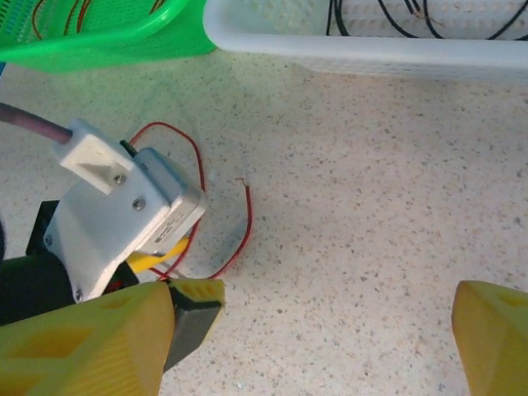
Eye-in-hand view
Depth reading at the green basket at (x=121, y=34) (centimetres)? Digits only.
33.8
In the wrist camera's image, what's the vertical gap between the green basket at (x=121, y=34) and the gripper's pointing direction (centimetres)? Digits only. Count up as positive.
1.4
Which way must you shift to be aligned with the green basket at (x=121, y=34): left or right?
left
